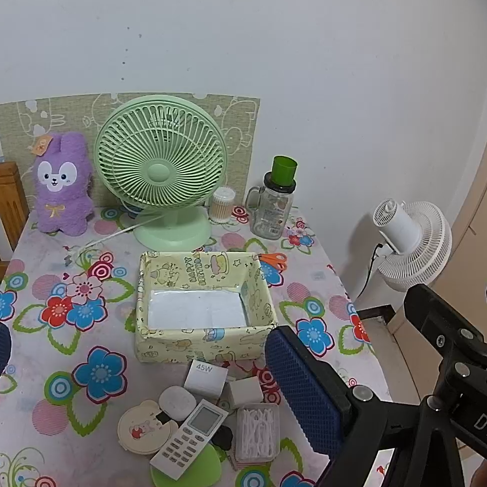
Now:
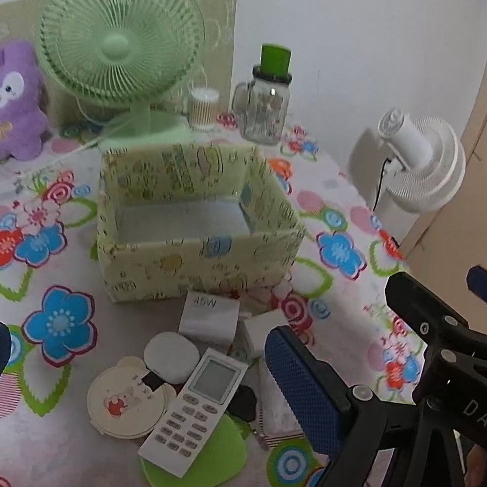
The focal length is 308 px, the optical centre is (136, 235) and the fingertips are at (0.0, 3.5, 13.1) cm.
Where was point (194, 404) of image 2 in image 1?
[189, 434]
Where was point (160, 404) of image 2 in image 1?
[167, 433]
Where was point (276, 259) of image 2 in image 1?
[257, 343]
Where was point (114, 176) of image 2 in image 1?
[148, 271]
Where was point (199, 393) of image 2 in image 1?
[193, 428]
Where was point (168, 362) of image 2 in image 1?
[174, 406]
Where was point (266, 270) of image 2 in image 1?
[249, 349]
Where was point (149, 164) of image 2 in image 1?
[175, 264]
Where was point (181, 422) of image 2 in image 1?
[180, 445]
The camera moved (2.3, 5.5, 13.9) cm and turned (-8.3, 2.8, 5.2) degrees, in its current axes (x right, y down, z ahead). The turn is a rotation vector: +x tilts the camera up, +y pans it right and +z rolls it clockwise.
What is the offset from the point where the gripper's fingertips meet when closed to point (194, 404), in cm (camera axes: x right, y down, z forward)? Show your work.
Same point in image 1: (189, 434)
Lens distortion: too large to triangulate
Depth by eye ≈ 23.0 cm
Right of the camera ≈ 4.9 cm
Down from the camera ≈ 14.4 cm
Offset = (right, down, depth) - fingertips = (4.9, 14.4, 23.0) - (0.0, 3.5, 13.1) = (4.9, 10.9, 9.9) cm
Between the fingers? no
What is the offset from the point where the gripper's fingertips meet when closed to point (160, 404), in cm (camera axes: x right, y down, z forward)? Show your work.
Same point in image 1: (167, 433)
Lens distortion: too large to triangulate
Depth by eye ≈ 24.7 cm
Right of the camera ≈ 2.2 cm
Down from the camera ≈ 15.2 cm
Offset = (right, down, depth) - fingertips = (2.2, 15.2, 24.7) - (0.0, 3.5, 13.1) = (2.2, 11.7, 11.6) cm
Between the fingers? no
